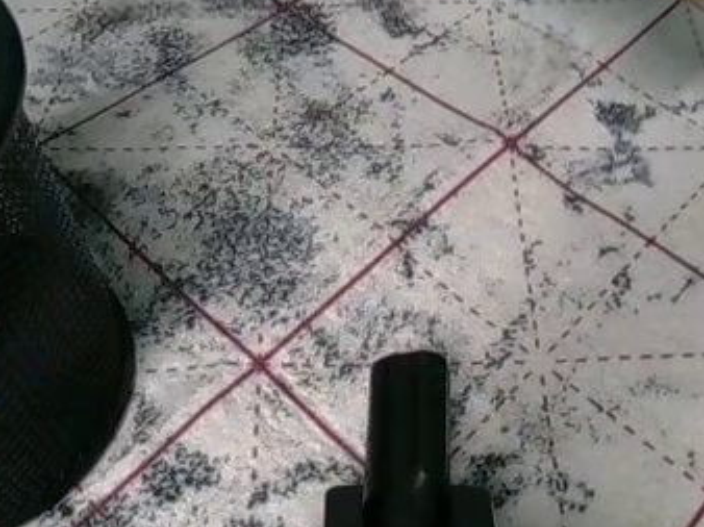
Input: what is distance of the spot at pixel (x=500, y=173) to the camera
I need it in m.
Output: 0.239 m
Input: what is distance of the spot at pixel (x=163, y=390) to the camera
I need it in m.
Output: 0.202 m
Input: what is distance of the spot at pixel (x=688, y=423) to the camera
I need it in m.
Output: 0.195 m
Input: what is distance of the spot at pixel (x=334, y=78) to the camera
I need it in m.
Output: 0.263 m
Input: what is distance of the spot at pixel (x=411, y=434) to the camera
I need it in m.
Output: 0.166 m
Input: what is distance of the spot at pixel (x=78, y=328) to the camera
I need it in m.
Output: 0.172 m
